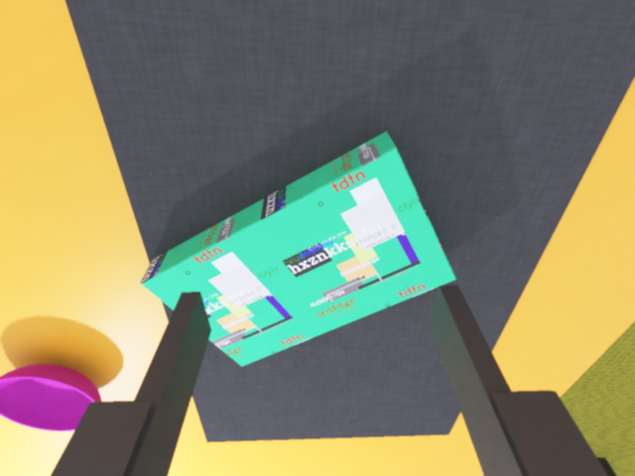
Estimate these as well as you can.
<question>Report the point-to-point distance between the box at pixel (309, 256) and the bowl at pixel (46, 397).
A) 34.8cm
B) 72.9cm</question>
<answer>A</answer>
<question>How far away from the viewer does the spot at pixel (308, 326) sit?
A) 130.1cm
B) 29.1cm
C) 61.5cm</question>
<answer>B</answer>
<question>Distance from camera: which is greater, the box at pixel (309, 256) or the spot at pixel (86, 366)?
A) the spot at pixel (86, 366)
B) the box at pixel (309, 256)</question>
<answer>A</answer>
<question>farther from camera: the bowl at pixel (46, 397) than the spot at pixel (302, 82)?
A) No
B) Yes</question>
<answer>B</answer>
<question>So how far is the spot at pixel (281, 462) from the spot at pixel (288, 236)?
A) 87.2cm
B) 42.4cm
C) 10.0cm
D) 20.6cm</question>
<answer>B</answer>
